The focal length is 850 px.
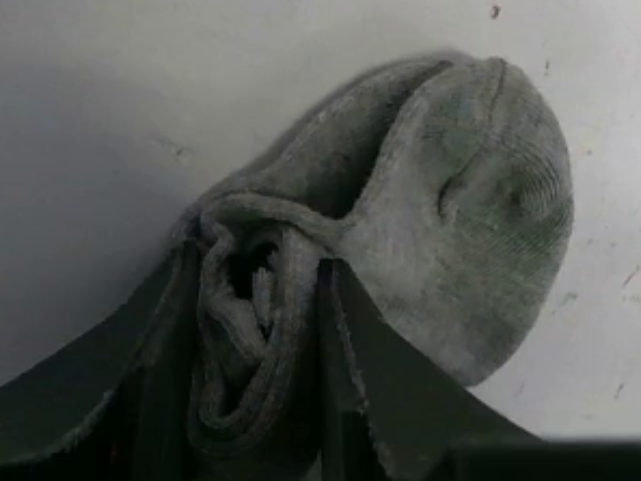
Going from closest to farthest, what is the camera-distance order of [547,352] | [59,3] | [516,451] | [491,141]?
[516,451]
[59,3]
[491,141]
[547,352]

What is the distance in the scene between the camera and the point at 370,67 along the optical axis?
15.9cm

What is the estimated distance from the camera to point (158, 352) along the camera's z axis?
0.328 ft

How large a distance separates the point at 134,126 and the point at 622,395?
0.224 m

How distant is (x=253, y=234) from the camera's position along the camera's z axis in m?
0.149

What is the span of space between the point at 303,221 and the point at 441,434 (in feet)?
0.244

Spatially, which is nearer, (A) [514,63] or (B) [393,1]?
(B) [393,1]

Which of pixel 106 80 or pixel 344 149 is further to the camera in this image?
pixel 344 149

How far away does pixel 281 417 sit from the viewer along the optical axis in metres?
0.135

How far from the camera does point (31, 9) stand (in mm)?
115

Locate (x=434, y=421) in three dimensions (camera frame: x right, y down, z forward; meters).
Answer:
(0.010, 0.016, 0.079)

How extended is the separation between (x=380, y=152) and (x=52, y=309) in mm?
63

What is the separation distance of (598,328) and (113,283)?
0.172 meters

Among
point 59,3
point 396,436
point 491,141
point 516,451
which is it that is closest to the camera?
point 516,451

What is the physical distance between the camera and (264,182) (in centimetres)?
15.1

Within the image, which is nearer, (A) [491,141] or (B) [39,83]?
(B) [39,83]

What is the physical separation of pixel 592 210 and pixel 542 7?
0.070 m

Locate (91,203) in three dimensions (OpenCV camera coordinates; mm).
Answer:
(-37, -6, 136)

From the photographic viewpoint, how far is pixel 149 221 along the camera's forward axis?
14.4cm

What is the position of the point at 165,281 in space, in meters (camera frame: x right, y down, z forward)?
(-0.023, 0.006, 0.127)

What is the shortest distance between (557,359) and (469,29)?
12.4 centimetres

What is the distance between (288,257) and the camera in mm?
143

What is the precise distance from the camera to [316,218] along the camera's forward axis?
0.481 ft
